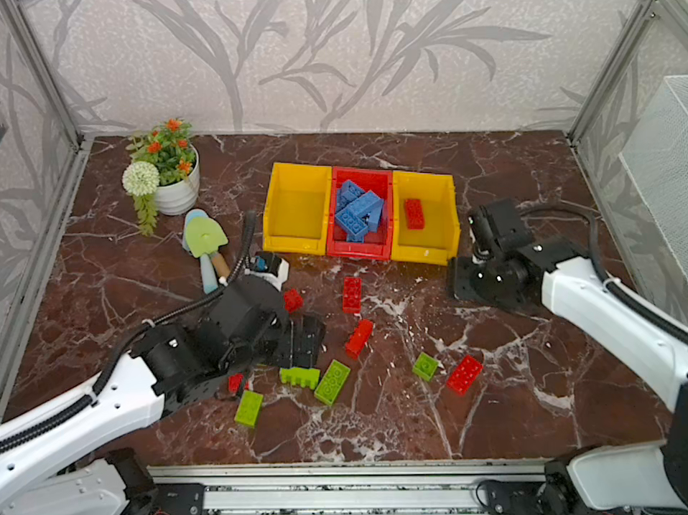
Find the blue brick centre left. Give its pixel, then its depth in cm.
(353, 227), 101.4 cm
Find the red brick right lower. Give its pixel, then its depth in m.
(465, 375), 0.864 m
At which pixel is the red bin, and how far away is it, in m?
(377, 247), 0.997 m
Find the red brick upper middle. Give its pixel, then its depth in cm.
(352, 288), 96.4 cm
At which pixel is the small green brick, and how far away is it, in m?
(426, 366), 0.874 m
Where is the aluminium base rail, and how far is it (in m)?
(454, 500), 0.779 m
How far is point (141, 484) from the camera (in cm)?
65.7
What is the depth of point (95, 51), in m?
1.09
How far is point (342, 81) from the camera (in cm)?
116.5
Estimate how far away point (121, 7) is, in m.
1.02
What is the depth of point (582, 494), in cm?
63.2
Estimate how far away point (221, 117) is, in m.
1.24
